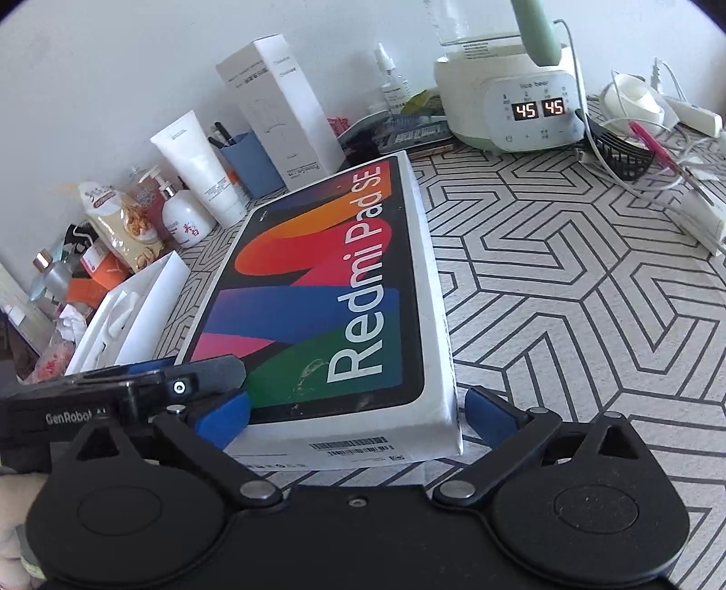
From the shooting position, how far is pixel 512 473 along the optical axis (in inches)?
2.40

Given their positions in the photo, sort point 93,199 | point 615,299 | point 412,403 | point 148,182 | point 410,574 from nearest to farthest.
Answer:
point 410,574 < point 412,403 < point 615,299 < point 93,199 < point 148,182

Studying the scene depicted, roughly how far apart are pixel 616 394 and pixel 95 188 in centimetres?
65.7

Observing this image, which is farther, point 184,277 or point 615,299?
point 184,277

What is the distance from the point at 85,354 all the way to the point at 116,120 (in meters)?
0.446

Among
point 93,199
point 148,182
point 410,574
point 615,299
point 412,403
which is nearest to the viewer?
point 410,574

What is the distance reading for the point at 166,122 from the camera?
0.460 metres

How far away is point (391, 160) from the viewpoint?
0.937 ft

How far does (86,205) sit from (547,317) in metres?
0.565

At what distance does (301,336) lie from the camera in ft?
0.576

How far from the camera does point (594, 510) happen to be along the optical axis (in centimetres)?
4.2

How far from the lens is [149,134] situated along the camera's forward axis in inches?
18.63

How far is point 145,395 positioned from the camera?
116mm

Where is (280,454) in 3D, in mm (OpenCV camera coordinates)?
(-36, 65, 148)

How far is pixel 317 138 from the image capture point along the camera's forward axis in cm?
39.3

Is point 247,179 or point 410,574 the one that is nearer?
point 410,574

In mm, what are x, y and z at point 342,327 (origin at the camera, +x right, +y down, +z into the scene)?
(-7, 6, 167)

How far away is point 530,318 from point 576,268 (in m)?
0.052

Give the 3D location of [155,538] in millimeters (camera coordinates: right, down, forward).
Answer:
(-33, 36, 39)

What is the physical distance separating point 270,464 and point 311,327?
76 millimetres

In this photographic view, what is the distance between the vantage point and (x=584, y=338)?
0.487 ft

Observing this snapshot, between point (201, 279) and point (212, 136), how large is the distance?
0.789 ft

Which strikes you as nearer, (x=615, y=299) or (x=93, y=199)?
(x=615, y=299)
